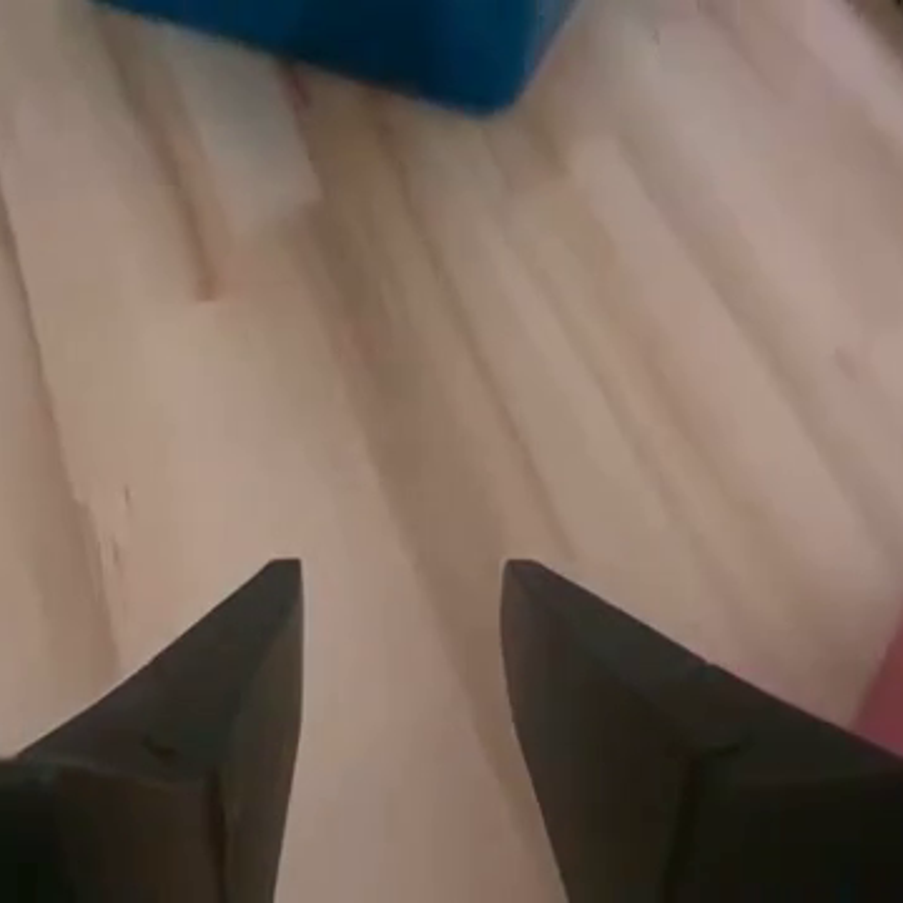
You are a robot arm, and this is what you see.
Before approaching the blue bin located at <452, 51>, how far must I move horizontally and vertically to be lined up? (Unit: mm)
right: 35 mm / up: 92 mm

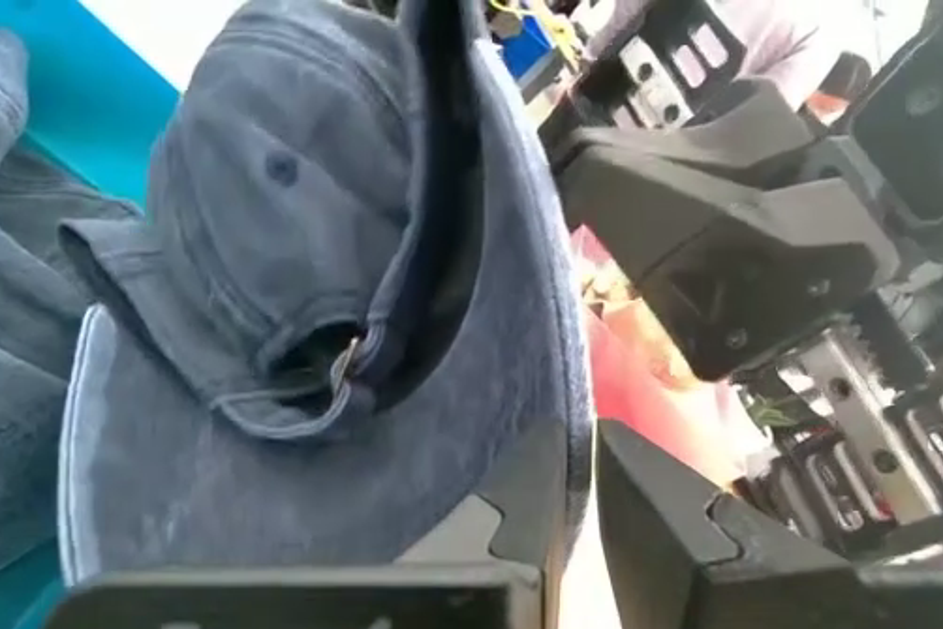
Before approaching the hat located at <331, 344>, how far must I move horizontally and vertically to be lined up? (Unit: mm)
left: 59 mm / up: 3 mm

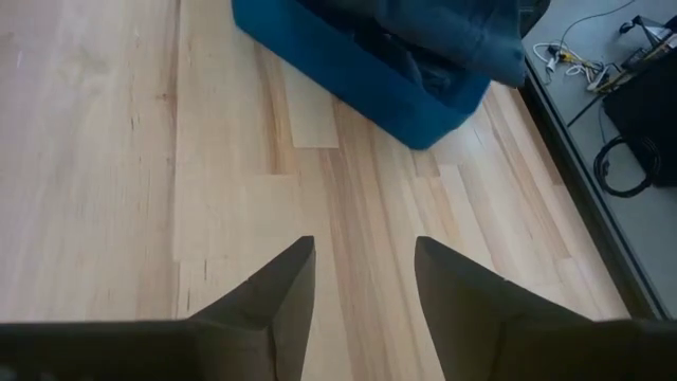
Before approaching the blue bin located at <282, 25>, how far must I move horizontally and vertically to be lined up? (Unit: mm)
left: 60 mm / up: 89 mm

